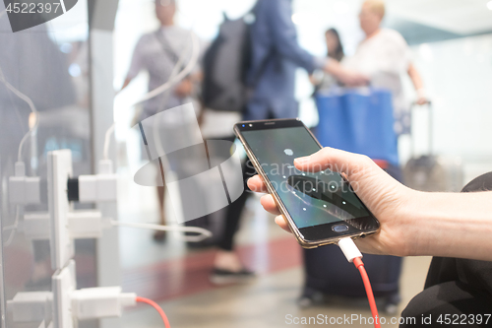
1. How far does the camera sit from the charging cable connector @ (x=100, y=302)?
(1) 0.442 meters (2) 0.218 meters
1
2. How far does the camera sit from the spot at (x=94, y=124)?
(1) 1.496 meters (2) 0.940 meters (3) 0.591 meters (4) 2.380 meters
3
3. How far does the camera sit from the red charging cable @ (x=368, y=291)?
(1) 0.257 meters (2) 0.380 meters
2
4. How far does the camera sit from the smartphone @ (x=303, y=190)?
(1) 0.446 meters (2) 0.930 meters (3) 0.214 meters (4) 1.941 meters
1
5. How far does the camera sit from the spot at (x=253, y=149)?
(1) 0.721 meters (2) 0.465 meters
2
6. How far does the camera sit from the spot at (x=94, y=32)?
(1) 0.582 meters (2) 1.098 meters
1
